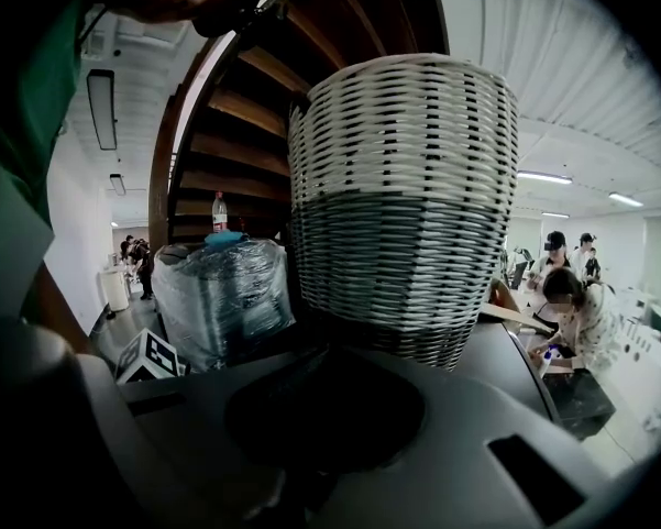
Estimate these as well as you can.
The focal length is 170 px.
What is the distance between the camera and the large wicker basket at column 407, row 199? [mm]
136

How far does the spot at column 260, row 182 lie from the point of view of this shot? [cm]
133.6

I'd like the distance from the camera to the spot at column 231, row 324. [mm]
558

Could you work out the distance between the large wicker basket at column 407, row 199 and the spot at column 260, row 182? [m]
1.548

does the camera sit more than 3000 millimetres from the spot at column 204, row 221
No.

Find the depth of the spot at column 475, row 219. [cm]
12.3

